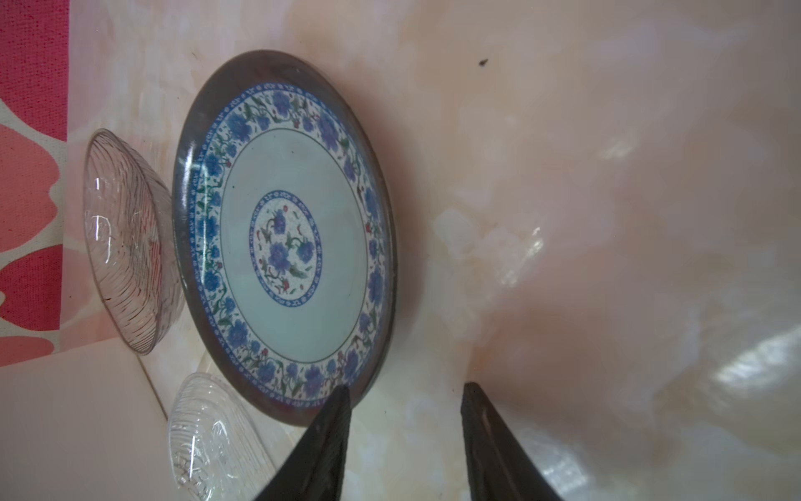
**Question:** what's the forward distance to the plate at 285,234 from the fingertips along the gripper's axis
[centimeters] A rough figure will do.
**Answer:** 6 cm

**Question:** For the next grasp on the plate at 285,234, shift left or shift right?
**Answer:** left

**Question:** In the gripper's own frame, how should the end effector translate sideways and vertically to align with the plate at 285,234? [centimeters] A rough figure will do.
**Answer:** left: 6 cm, up: 3 cm

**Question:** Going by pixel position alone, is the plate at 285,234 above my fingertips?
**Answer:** yes

